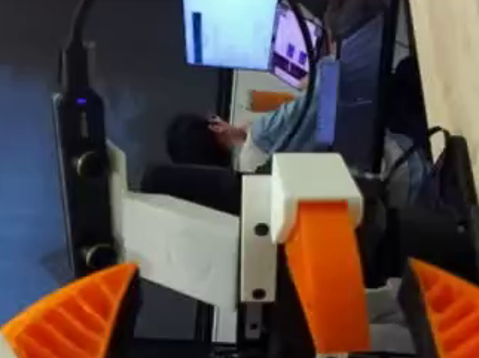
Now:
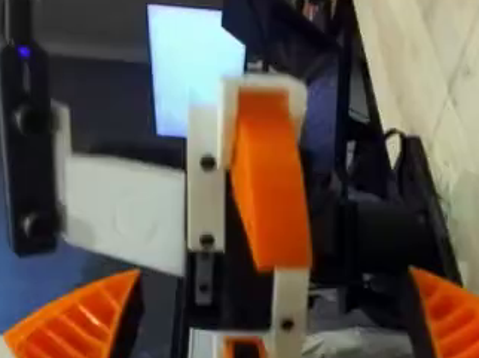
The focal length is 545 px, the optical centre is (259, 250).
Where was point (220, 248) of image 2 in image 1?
[271, 299]
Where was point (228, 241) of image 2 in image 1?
[278, 293]
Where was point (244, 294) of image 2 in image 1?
[293, 337]
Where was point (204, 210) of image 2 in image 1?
[259, 265]
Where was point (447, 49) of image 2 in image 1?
out of view
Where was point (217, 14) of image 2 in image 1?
out of view
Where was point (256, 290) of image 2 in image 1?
[304, 333]
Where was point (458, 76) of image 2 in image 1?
out of view
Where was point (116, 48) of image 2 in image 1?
out of view
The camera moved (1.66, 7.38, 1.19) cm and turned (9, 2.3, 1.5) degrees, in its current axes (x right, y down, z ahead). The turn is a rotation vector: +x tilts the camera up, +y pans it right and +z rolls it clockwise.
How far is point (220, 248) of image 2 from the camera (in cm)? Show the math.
In image 1: (271, 299)
Lens distortion: small
Without the rotation = (271, 299) rotated by (-9, -2.3, -1.5) degrees = (252, 387)
Shift in y = 387 - 248 = 139 px
Pixels from centre = 387 - 250 = 137 px
Depth = (focal length · move down - pixels from centre · move ahead) / shift = (545 · 7.38 - 137 · 1.19) / 139 = (4022.1 - 163.03) / 139 = 3859.07 / 139 = 27.8 cm
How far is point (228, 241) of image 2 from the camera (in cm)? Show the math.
In image 1: (278, 293)
Lens distortion: small
Without the rotation = (278, 293) rotated by (-9, -2.3, -1.5) degrees = (259, 381)
Shift in y = 381 - 241 = 140 px
Pixels from centre = 381 - 250 = 131 px
Depth = (focal length · move down - pixels from centre · move ahead) / shift = (545 · 7.38 - 131 · 1.19) / 140 = (4022.1 - 155.89) / 140 = 3866.21 / 140 = 27.6 cm
